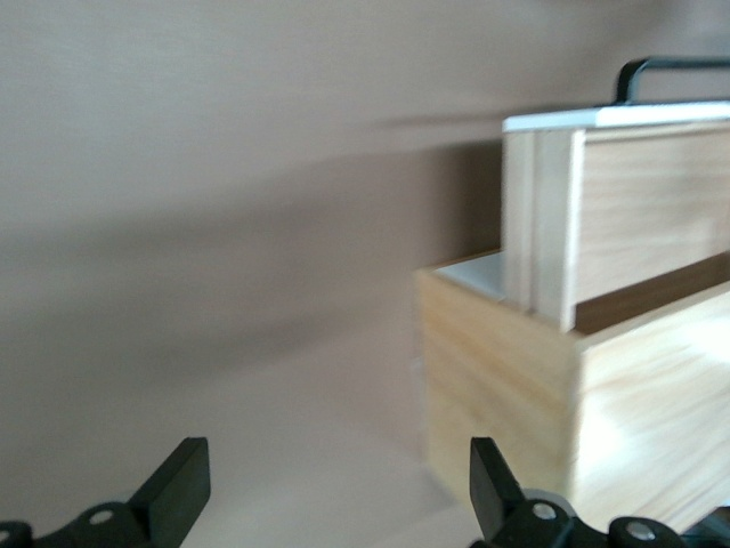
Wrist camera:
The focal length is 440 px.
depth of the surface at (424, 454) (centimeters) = 53.7
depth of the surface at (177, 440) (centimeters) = 39.3
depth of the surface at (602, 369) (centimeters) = 30.3
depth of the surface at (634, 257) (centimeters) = 47.5
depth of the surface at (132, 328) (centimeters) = 35.1
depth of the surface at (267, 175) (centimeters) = 36.4
